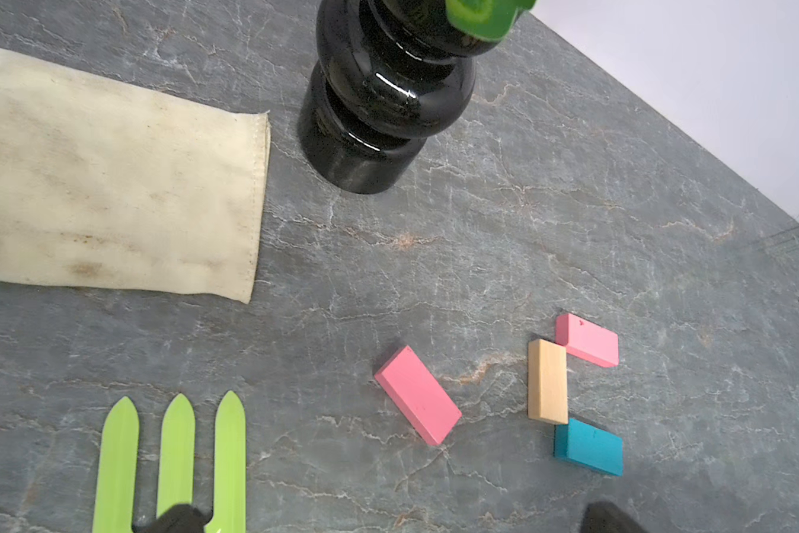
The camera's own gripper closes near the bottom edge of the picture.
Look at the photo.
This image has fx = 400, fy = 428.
[INFO] the green garden fork near [112, 532] vertical alignment error from the gripper axis, hand camera: Down by 0.09 meters.
[INFO] forward distance from fingertips along the approach axis to the pink block near [404, 376]: 0.15 meters.
[INFO] lateral correction for the pink block near [404, 376]: Right.
[INFO] the green garden fork near [112, 532] offset from the gripper tips along pointing direction: 0.06 meters.
[INFO] lateral gap from the jaws to the green garden fork near [112, 532]: Left by 0.13 meters.
